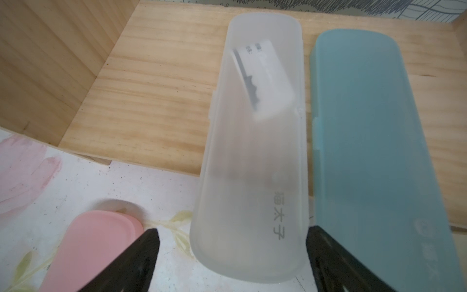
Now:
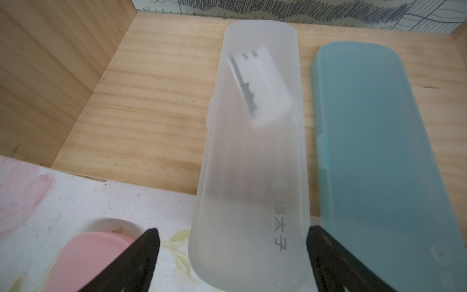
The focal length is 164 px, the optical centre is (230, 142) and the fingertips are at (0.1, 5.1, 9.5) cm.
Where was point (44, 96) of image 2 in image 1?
[52, 78]
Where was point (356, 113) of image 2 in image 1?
[351, 99]
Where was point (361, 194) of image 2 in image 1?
[352, 176]
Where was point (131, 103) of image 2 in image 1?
[134, 87]
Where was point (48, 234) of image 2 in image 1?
[56, 213]
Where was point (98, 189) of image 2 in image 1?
[102, 172]
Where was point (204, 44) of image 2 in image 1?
[205, 31]
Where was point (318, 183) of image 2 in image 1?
[312, 165]
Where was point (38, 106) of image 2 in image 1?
[46, 86]
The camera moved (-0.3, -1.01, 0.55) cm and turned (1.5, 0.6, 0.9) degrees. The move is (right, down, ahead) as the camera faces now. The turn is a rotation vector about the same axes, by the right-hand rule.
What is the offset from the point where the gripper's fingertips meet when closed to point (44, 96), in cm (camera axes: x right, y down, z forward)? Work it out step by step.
Same point in image 1: (52, 78)
Lens distortion: small
Without the rotation = (52, 78) rotated by (-1.5, -0.6, -0.9) degrees = (49, 85)
Parallax in y = 85 - 96 = -11 px
Pixels from centre = 85 - 142 = -57 px
Depth = (focal length * move down - pixels from centre * move ahead) / parallax = (164 * (-1.01) - (-57) * 0.55) / (-11) = (-165.64 - (-31.35)) / (-11) = -134.29 / (-11) = 12.2 cm
Right of the camera ≈ -14.0 cm
Down from the camera ≈ -3.2 cm
Offset = (right, down, depth) - fingertips = (-14.0, -3.2, 12.2) - (0.1, 5.1, 9.5) = (-14.1, -8.3, 2.7) cm
Between the fingers? no
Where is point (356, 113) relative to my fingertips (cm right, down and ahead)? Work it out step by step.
Same point in image 1: (351, 99)
Lens distortion: small, but non-square pixels can throw off triangulation
Depth by eye ≈ 13.1 cm
Right of the camera = (x - centre x) * depth / focal length = (356 - 230) * 13.1 / 164 = 10.1 cm
Down from the camera = (y - centre y) * depth / focal length = (113 - 142) * 13.1 / 164 = -2.3 cm
Offset = (right, down, depth) - fingertips = (10.1, -2.3, 13.1) - (0.1, 5.1, 9.5) = (10.0, -7.4, 3.6) cm
Between the fingers? no
